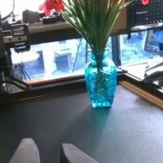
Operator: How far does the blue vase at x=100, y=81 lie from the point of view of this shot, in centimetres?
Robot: 64.1 centimetres.
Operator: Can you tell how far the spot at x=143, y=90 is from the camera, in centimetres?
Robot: 74.4 centimetres.
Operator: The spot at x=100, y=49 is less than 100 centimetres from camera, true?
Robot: Yes.
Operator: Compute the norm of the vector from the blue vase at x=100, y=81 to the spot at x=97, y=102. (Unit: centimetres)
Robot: 4.9 centimetres.
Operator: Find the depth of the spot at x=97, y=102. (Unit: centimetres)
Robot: 65.3 centimetres.
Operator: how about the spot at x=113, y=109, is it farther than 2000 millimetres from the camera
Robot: No.
